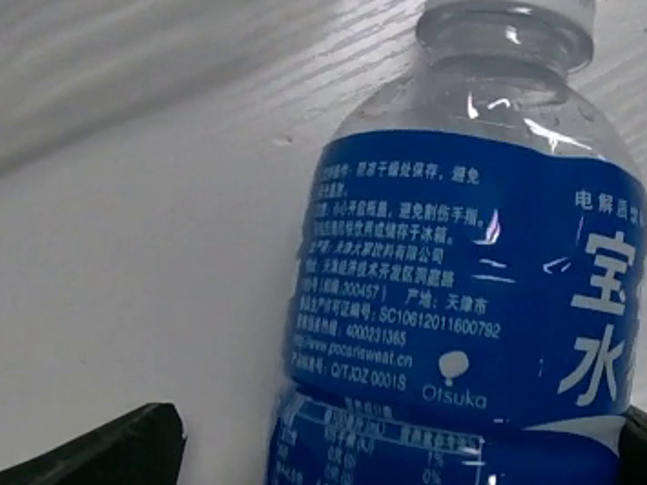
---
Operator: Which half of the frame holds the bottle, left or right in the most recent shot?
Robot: Right.
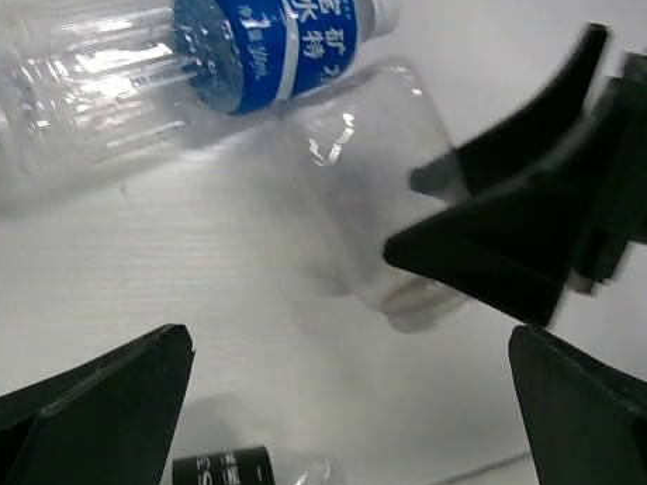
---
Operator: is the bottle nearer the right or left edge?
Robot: Left.
